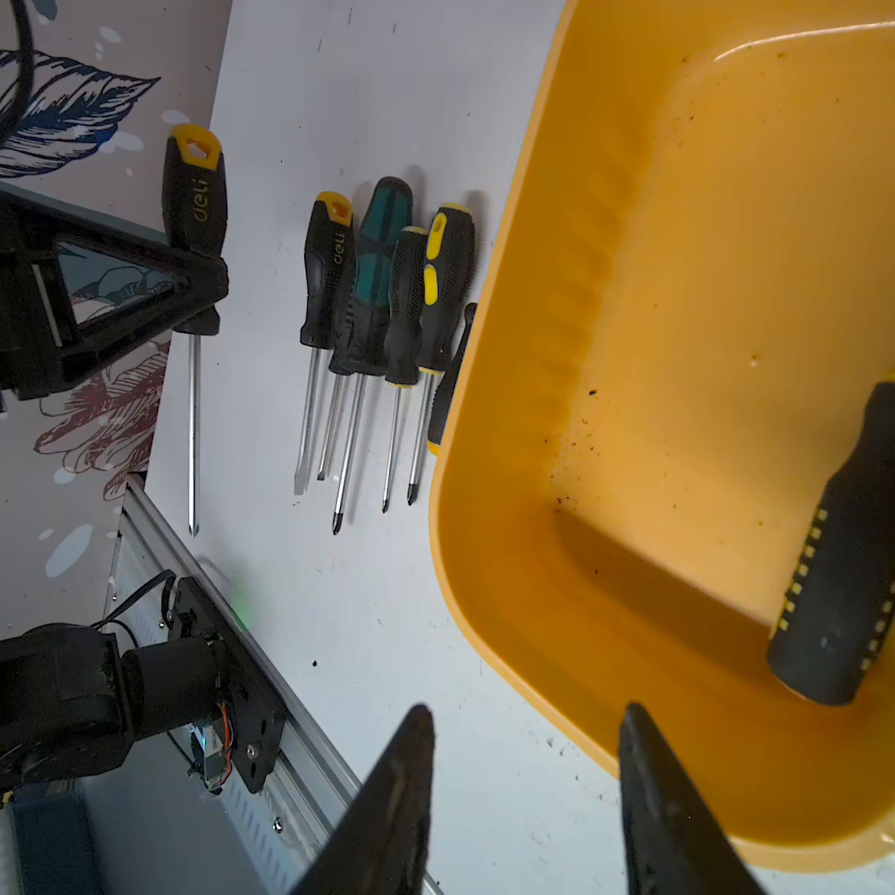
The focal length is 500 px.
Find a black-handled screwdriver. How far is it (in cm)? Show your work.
Pixel: (330, 221)
Edges: (296, 494), (334, 193)
Apparent span = √((334 - 296)² + (494 - 193)²) = 303 px
Real span ≈ 19.4 cm
Depth = focal length · real span / apparent span = 500 · 19.4 / 303 = 32.0 cm
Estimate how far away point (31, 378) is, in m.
0.166
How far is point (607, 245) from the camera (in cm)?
20.8
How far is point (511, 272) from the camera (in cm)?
18.0
